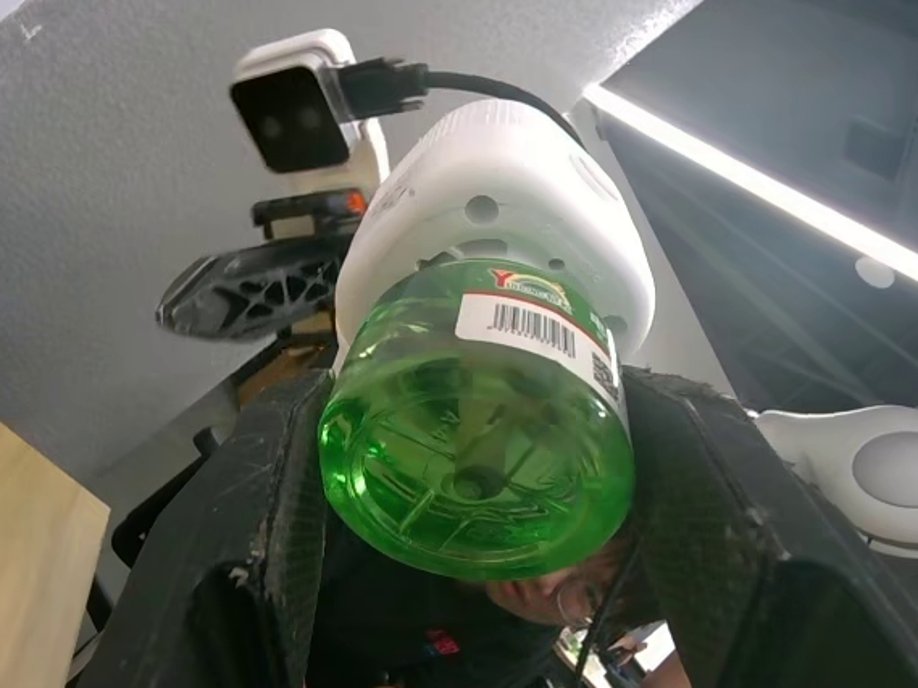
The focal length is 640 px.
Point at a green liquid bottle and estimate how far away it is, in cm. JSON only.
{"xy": [476, 453], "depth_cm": 8.4}
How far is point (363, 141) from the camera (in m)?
0.25
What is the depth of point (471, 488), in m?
0.09
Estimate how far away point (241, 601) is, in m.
0.06
